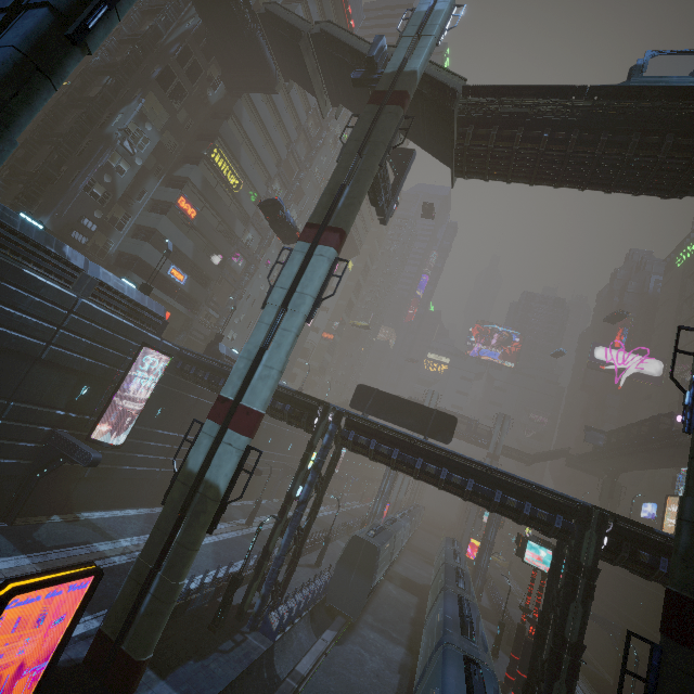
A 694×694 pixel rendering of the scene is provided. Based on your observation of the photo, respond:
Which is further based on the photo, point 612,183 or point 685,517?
point 612,183

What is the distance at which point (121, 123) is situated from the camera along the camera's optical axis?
27.9m

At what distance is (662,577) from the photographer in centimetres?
1468

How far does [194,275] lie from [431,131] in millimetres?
26931

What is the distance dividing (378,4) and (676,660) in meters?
107

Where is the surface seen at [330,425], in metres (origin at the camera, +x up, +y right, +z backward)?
(-4.64, -0.99, -20.48)

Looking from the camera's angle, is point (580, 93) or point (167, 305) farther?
point (167, 305)

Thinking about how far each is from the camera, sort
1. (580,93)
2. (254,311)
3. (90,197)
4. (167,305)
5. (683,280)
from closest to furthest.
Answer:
(580,93), (90,197), (167,305), (254,311), (683,280)

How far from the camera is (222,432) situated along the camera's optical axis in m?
13.8

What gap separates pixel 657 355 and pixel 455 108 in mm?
89081

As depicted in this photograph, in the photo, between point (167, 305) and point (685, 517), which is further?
point (167, 305)

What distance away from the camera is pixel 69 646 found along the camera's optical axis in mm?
12609

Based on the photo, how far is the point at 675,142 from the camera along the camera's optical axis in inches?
632

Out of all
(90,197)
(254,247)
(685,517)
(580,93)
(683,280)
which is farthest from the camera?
(683,280)

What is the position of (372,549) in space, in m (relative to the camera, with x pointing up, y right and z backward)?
(-14.22, 1.79, -24.39)

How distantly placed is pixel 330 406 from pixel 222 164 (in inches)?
1149

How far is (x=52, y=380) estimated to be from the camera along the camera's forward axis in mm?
18641

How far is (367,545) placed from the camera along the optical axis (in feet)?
80.5

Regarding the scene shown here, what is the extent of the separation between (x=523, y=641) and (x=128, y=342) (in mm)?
32518

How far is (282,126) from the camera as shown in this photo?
140 feet

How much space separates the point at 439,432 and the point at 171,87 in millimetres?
36806

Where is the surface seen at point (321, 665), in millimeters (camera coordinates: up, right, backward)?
(-17656, -1414, -19250)

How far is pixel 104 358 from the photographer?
67.7 ft
